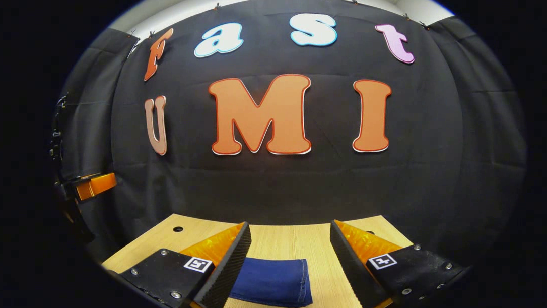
camera range to the spot at pixel <299, 271>: 344 millimeters
camera range to the spot at pixel <303, 222>: 664 millimeters
camera range to the spot at pixel <303, 208>: 647 millimeters
camera range to the spot at pixel <245, 99>: 566 millimeters
camera range to the spot at pixel <302, 209>: 648 millimeters
